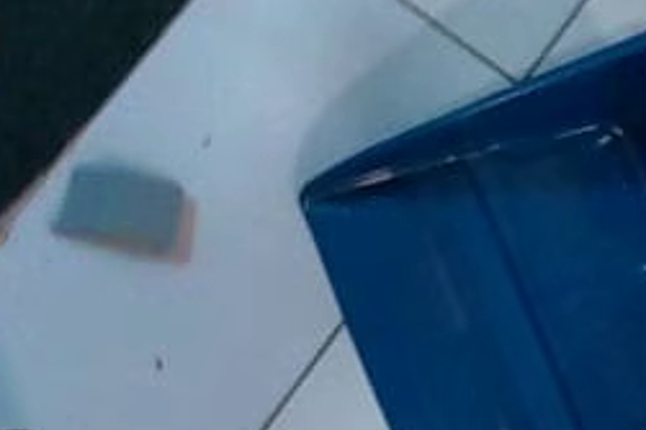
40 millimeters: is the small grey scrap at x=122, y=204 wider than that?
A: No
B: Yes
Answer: B: Yes
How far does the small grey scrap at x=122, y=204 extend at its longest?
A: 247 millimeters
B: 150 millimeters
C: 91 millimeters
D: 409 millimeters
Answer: C: 91 millimeters
